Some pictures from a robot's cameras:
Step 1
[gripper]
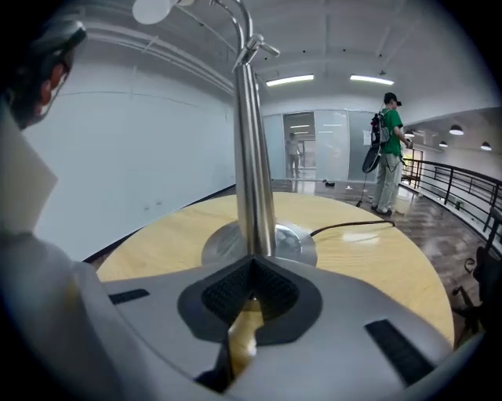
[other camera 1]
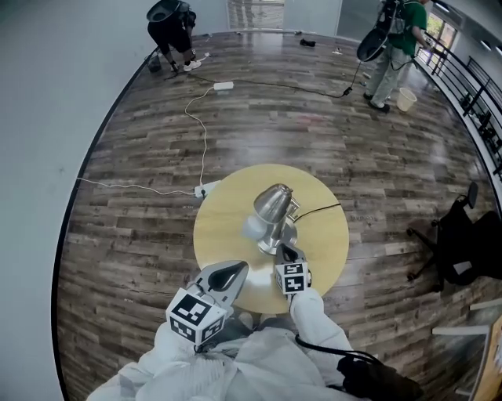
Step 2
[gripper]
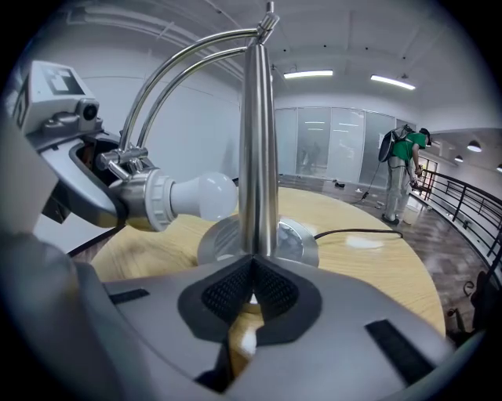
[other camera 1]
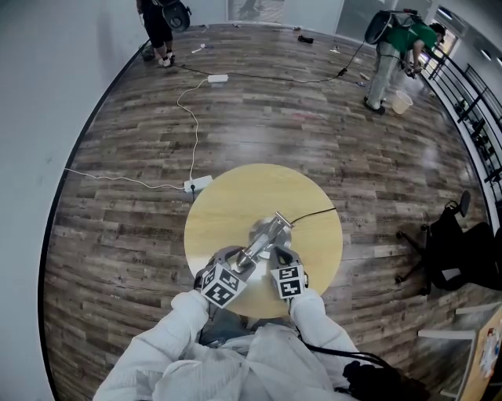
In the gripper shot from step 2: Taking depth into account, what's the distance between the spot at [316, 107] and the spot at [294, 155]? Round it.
about 1.8 m

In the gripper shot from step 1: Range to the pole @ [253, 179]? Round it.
about 0.1 m

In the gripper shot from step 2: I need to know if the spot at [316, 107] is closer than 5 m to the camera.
yep

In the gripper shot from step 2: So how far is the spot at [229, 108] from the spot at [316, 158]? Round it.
about 3.2 m

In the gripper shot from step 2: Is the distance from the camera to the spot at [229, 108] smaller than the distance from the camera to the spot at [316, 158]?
yep

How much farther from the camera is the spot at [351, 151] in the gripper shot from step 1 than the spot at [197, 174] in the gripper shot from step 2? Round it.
0.6 m

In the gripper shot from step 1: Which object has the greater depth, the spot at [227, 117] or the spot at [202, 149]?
the spot at [227, 117]

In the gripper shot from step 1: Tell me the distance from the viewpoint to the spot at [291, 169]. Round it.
about 4.2 m

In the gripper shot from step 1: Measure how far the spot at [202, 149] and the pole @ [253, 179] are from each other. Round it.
about 3.0 m

